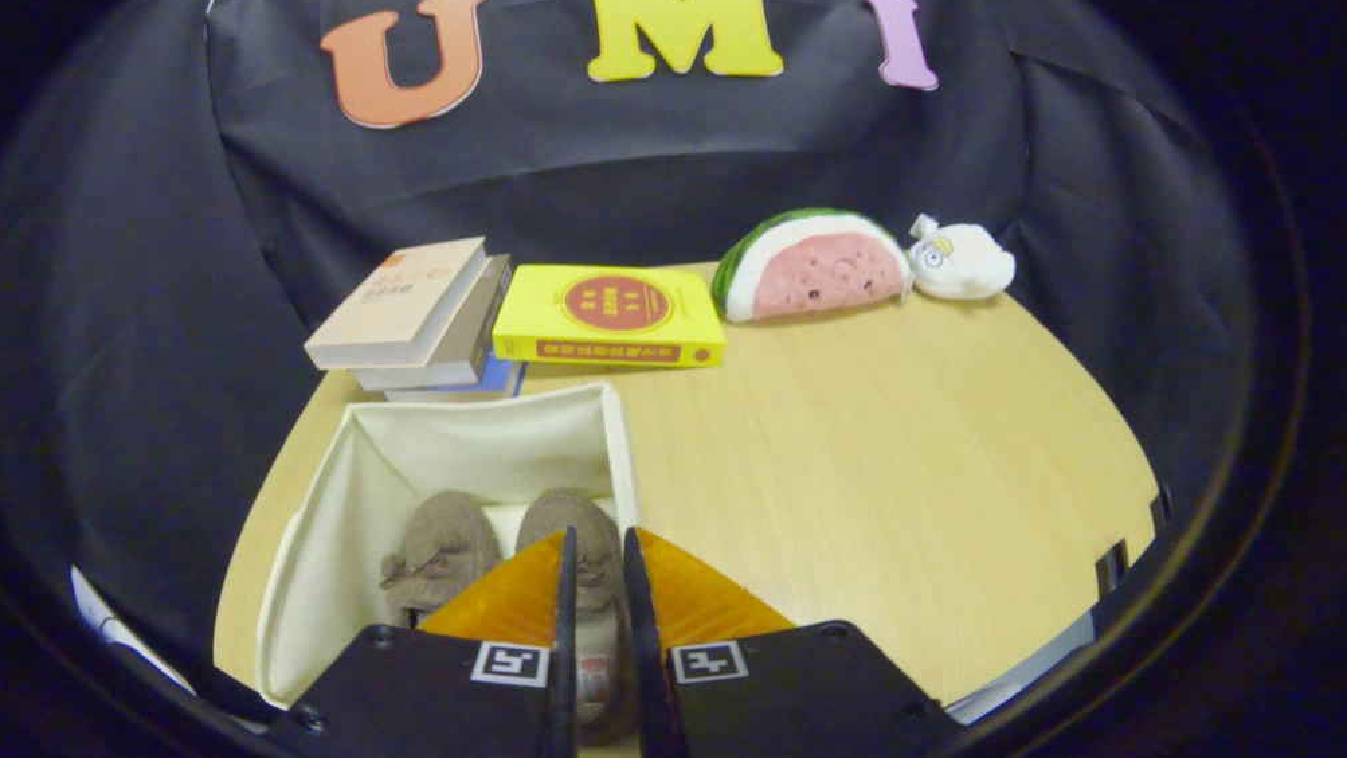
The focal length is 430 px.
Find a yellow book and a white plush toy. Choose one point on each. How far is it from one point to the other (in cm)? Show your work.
Yellow book: pixel (590, 313), depth ≈ 50.1 cm
White plush toy: pixel (959, 264), depth ≈ 49.2 cm
Gap across the image ≈ 56.8 cm
Depth gap = 50.1 - 49.2 = 0.9 cm
Straight-line distance = sqrt(gap across the image^2 + depth gap^2) = sqrt(56.8^2 + 0.9^2) = 56.8 cm
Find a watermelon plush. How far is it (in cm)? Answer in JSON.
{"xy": [817, 260], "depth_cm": 50.2}
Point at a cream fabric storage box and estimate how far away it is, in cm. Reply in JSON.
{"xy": [506, 448], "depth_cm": 27.4}
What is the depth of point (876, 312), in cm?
56.3
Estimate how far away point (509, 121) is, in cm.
65.2
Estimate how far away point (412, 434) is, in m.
0.270
